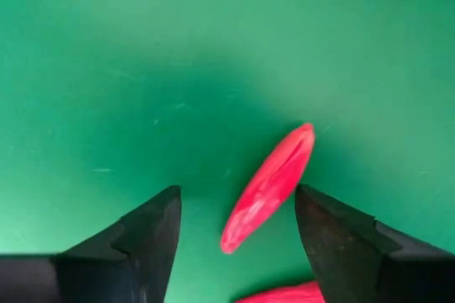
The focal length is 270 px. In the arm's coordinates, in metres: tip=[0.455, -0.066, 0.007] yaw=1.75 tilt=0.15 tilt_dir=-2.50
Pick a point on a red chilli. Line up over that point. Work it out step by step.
Red chilli: pixel (270, 187)
Where the gripper would land: (239, 192)
Offset right in the picture ≈ 0.012 m
Offset up in the picture ≈ 0.003 m
Picture right, in the arm's axes = (cos(yaw), sin(yaw)) = (cos(1.75), sin(1.75)) = (-0.178, 0.984)
Picture up, in the arm's axes = (-sin(yaw), cos(yaw)) = (-0.984, -0.178)
Move = offset right · picture right + offset up · picture up = 0.012 · (-0.178, 0.984) + 0.003 · (-0.984, -0.178) = (-0.005, 0.011) m
New position = tip + move = (0.455, -0.066) + (-0.005, 0.011) = (0.450, -0.055) m
Length of the move = √((-0.005)² + 0.011²) = 0.012 m
Lined up before the move (within 0.02 m)? 0.012 < 0.02, so yes
